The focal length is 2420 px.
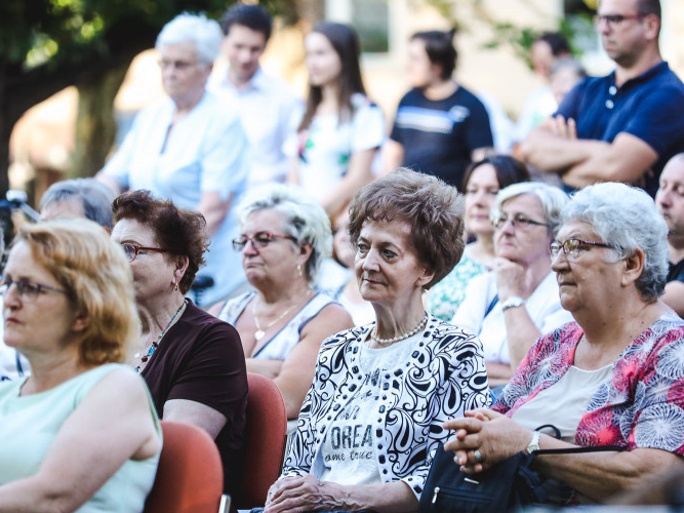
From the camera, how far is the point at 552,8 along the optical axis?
41.3 m

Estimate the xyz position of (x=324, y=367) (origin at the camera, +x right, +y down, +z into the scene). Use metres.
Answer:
(-0.06, 0.37, 7.94)

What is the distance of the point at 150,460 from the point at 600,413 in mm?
1728

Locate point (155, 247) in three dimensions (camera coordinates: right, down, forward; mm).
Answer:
(-652, -30, 8464)

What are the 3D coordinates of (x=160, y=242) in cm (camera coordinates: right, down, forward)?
(-63, -5, 847)

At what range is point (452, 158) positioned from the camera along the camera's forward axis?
14087mm

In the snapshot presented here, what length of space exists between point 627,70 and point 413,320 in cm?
353

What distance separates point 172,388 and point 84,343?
160 cm

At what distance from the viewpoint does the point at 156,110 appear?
526 inches

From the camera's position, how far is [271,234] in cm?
1007

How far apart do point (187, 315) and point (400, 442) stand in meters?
1.02

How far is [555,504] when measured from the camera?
22.3 feet

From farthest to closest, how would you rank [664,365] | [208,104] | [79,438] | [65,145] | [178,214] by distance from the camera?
[65,145], [208,104], [178,214], [664,365], [79,438]

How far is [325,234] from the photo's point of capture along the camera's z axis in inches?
410

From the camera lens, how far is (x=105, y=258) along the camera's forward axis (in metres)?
6.07

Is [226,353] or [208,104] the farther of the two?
[208,104]

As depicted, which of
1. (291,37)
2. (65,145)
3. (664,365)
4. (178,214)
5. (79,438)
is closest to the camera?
(79,438)

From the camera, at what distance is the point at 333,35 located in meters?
13.9

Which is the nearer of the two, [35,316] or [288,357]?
[35,316]

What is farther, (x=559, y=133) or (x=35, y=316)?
(x=559, y=133)

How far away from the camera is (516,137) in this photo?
1843 centimetres

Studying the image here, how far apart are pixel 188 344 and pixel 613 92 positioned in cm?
407

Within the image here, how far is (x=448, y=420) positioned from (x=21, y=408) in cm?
172
